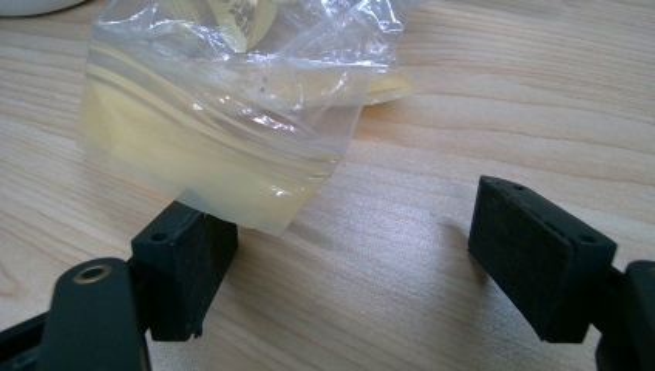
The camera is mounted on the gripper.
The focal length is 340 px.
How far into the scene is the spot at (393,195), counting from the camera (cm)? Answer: 11.2 cm
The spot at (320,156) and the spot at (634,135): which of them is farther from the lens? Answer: The spot at (634,135)
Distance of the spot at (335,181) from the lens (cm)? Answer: 11.3 cm
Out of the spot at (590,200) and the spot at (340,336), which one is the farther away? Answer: The spot at (590,200)
